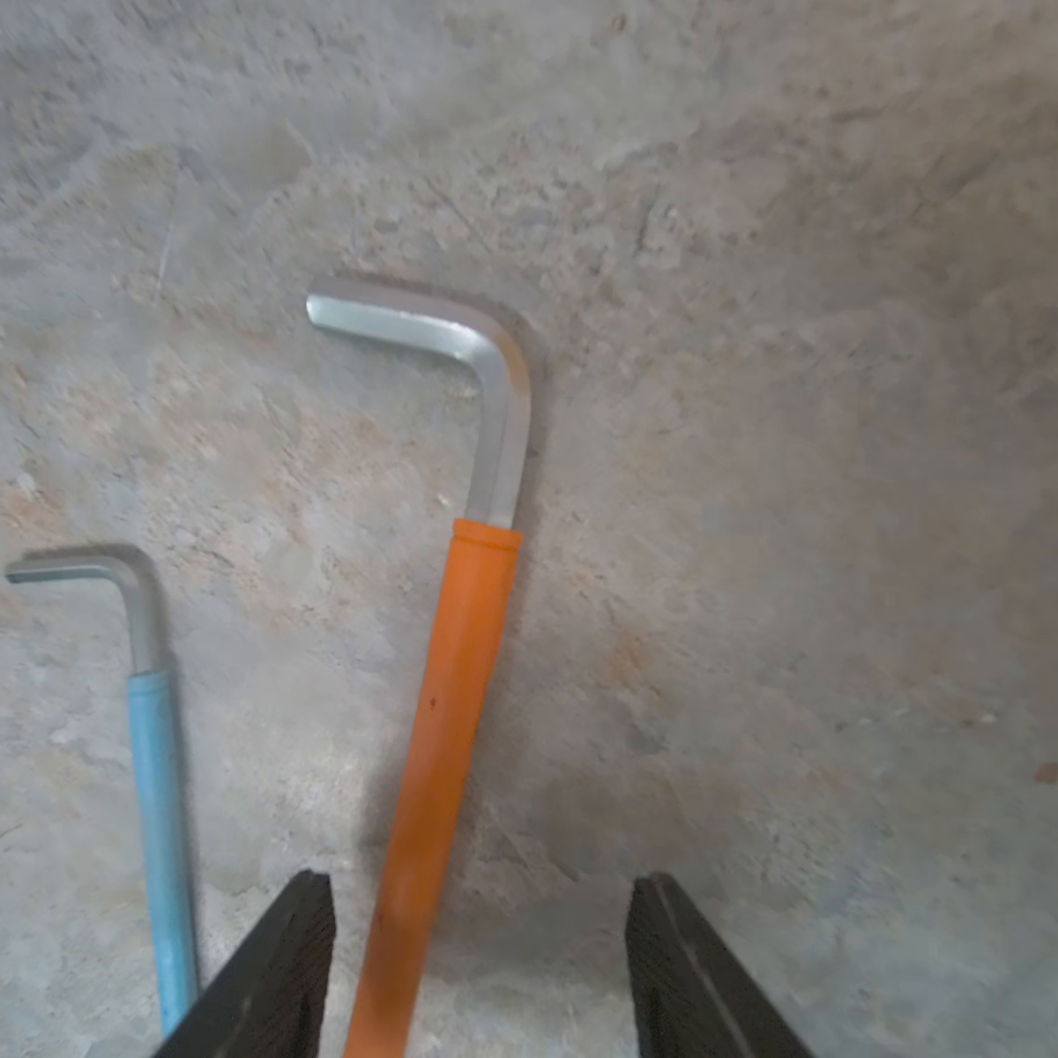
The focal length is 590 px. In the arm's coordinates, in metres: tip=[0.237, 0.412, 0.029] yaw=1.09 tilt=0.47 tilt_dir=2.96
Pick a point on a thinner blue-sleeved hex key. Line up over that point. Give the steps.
Thinner blue-sleeved hex key: pixel (158, 788)
Spot straight below the gripper: (498, 848)
Gap right in the image ≈ -0.064 m
Gap up in the image ≈ 0.008 m
Image right, in the arm's axes = (cos(yaw), sin(yaw)) = (cos(1.09), sin(1.09)) = (0.462, 0.887)
Image up, in the arm's axes = (-sin(yaw), cos(yaw)) = (-0.887, 0.462)
Move = gap right × image right + gap up × image up = -0.064 × (0.462, 0.887) + 0.008 × (-0.887, 0.462) = (-0.037, -0.053) m
New position = tip + move = (0.237, 0.412) + (-0.037, -0.053) = (0.200, 0.359) m
Distance to move = √((-0.037)² + (-0.053)²) = 0.065 m
Already lined up (within 0.02 m)? 0.065 ≥ 0.02, so no
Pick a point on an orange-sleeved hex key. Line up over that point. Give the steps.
Orange-sleeved hex key: pixel (454, 715)
Spot straight below the gripper: (498, 848)
Gap right in the image ≈ -0.006 m
Gap up in the image ≈ 0.026 m
Image right, in the arm's axes = (cos(yaw), sin(yaw)) = (cos(1.09), sin(1.09)) = (0.462, 0.887)
Image up, in the arm's axes = (-sin(yaw), cos(yaw)) = (-0.887, 0.462)
Move = gap right × image right + gap up × image up = -0.006 × (0.462, 0.887) + 0.026 × (-0.887, 0.462) = (-0.026, 0.007) m
New position = tip + move = (0.237, 0.412) + (-0.026, 0.007) = (0.211, 0.419) m
Distance to move = √((-0.026)² + 0.007²) = 0.027 m
Already lined up (within 0.02 m)? 0.027 ≥ 0.02, so no
